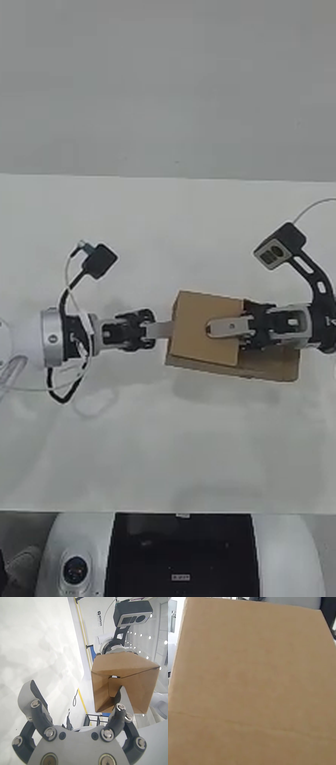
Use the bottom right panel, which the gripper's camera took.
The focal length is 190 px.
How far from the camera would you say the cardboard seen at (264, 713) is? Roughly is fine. Somewhere near 7 cm.
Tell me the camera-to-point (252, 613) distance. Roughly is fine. Depth: 11 cm.
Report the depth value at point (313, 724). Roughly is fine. 8 cm.
